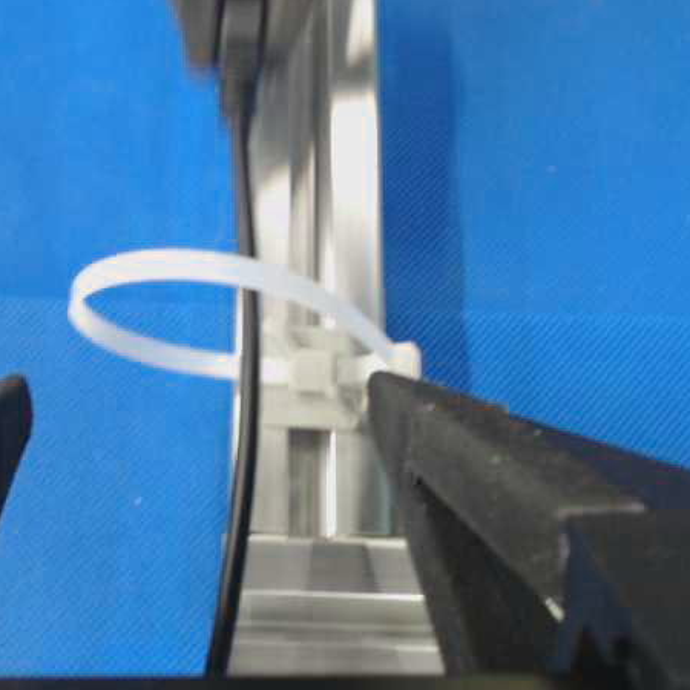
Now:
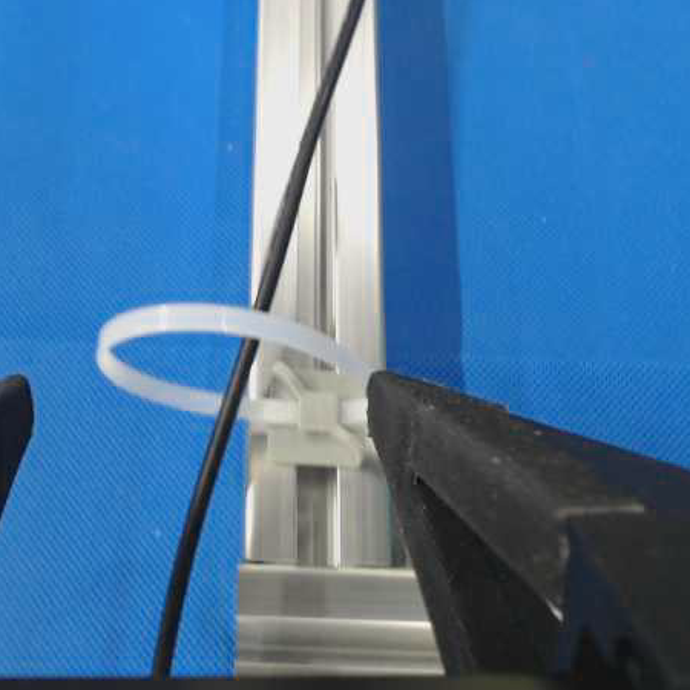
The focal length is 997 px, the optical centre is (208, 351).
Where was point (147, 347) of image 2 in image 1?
[126, 298]
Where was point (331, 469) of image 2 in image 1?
[325, 432]
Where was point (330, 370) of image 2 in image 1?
[324, 323]
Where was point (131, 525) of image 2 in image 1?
[109, 491]
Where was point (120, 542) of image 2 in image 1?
[97, 509]
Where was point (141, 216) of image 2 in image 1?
[121, 161]
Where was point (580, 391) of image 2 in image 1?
[589, 349]
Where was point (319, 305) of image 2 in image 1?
[313, 256]
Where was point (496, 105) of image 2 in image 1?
[501, 43]
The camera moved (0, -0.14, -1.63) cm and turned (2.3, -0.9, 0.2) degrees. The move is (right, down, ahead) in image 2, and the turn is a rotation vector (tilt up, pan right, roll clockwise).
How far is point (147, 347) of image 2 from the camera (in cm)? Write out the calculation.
Match in image 1: (126, 298)
Lens distortion: small
With the camera's turn undone = (126, 298) rotated by (-2.3, 0.9, -0.2) degrees = (142, 338)
Disparity in y = 338 − 347 = -9 px, too small to triangulate
Estimated depth ≈ 24.8 cm
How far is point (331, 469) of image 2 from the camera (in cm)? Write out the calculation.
Match in image 1: (325, 432)
Lens distortion: small
With the camera's turn undone = (325, 432) rotated by (-2.3, 0.9, -0.2) degrees = (342, 472)
Disparity in x = 342 − 331 = 11 px
Pixels from centre = 342 − 208 = 134 px
Depth = (focal length × move right − pixels from centre × move ahead) / disparity = (997 × 0 − 134 × (-1.63)) / 11 = (0 − (-218.42)) / 11 = 218.42 / 11 = 19.9 cm
